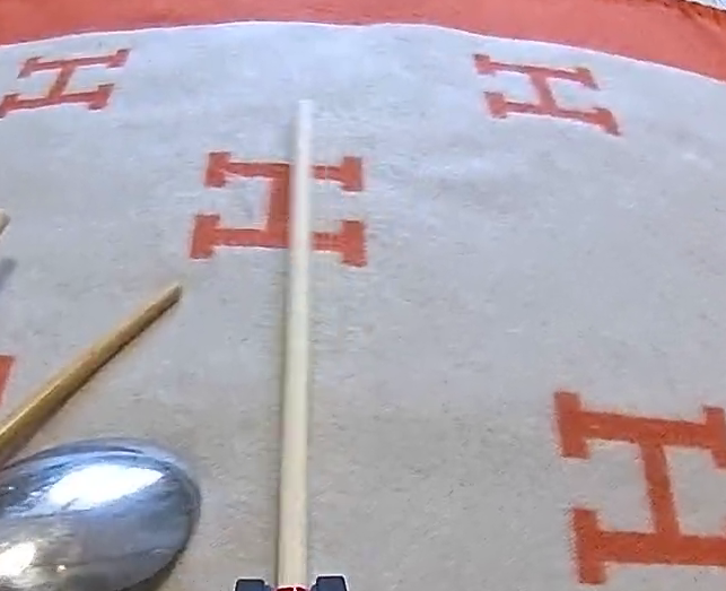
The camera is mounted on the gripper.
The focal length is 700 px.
At what distance from the camera does the spot at (x=454, y=49) appear? A rough figure will do.
Approximately 10 inches.

At what distance from the camera does the spot at (x=72, y=19) appear? A rough figure will do.
Approximately 11 inches.

At what distance from the camera does the spot at (x=114, y=300) appear? A rough figure will do.
Approximately 7 inches.

At what distance from the camera does the spot at (x=139, y=358) appear? A rough figure will do.
Approximately 6 inches.

At what distance from the camera does the spot at (x=701, y=114) appear? A rough figure will do.
Approximately 9 inches.

At what distance from the camera does the spot at (x=323, y=112) appear? A rough figure will do.
Approximately 9 inches.

What's the z-distance of the spot at (x=461, y=427) from the camera? A rough figure will do.
Approximately 6 inches.

